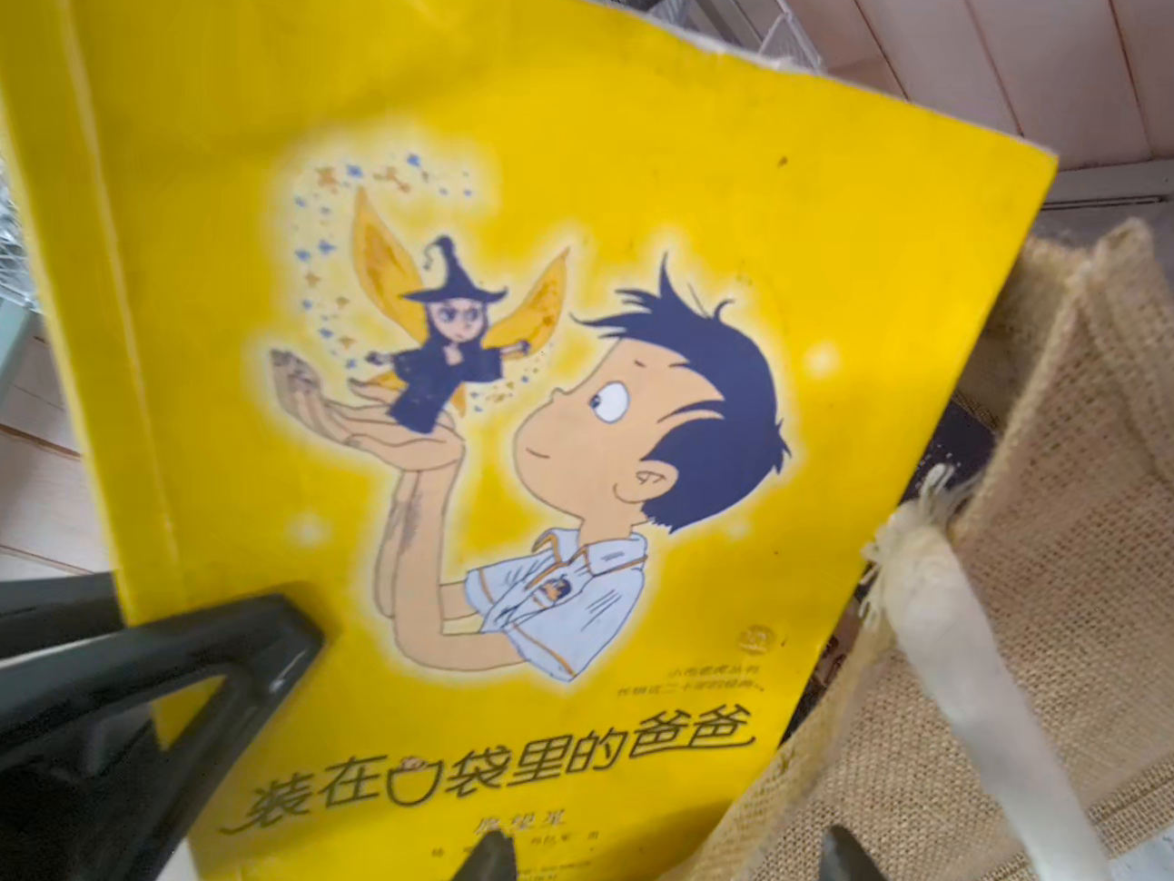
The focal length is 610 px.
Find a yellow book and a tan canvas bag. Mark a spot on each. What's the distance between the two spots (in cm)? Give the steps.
Yellow book: at (519, 300), depth ~ 10.5 cm
Tan canvas bag: at (1125, 560), depth ~ 13.8 cm
Offset across the image ~ 13.6 cm
Depth offset = 13.8 - 10.5 = 3.3 cm
Distance = sqrt(offset across the image**2 + depth offset**2) = sqrt(13.6**2 + 3.3**2) = 14.0 cm
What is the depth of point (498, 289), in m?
0.103
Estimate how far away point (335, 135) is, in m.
0.086
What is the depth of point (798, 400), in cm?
12.8
